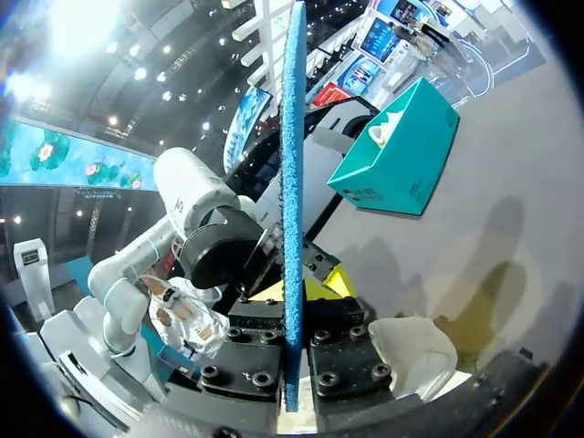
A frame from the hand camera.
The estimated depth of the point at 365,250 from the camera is 0.438 m.
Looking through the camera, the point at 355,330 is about 0.066 m away.
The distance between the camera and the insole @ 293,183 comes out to 0.064 m.
